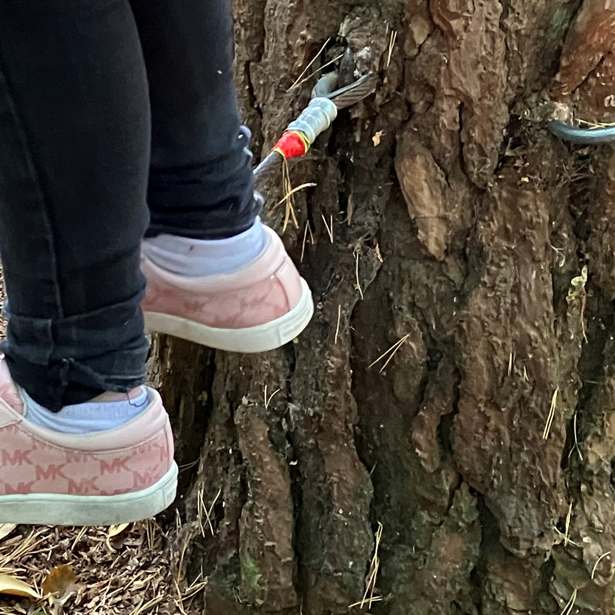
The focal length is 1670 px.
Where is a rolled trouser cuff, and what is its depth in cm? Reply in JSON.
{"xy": [77, 354], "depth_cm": 105.6}
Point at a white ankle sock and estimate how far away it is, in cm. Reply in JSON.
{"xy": [86, 414], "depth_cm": 109.2}
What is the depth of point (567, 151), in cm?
132.4
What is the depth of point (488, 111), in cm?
130.0
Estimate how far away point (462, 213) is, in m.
1.35
